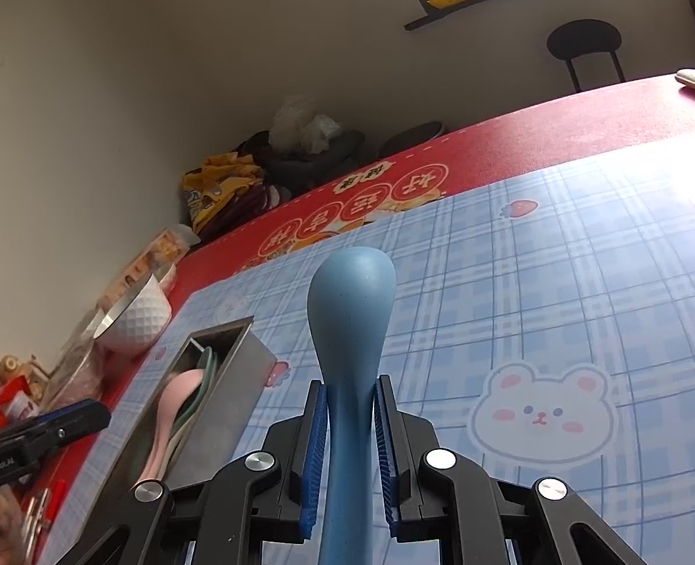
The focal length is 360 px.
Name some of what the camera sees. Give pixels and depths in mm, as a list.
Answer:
- box (232, 379): 227 mm
- blue spoon (348, 385): 118 mm

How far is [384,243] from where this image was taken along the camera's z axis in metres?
0.319

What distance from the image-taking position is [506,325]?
178mm

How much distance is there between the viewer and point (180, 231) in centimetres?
84.9

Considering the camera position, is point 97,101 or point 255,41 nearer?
point 97,101

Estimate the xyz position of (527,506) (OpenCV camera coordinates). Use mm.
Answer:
(41, 49, 62)

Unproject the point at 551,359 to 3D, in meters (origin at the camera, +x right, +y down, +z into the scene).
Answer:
(0.095, 0.034, 0.146)

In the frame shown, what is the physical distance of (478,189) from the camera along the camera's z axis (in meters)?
0.305

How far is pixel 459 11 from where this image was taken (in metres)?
0.831

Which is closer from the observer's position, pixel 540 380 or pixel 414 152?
pixel 540 380

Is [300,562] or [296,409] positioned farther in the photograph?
[296,409]

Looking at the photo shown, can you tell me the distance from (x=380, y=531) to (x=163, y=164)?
1173mm

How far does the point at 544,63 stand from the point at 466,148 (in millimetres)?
825

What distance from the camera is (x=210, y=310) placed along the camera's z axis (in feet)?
1.442

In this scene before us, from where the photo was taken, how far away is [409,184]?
397 millimetres

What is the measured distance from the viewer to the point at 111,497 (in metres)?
0.190

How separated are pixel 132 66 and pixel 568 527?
1443mm

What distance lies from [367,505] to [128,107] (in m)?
1.269
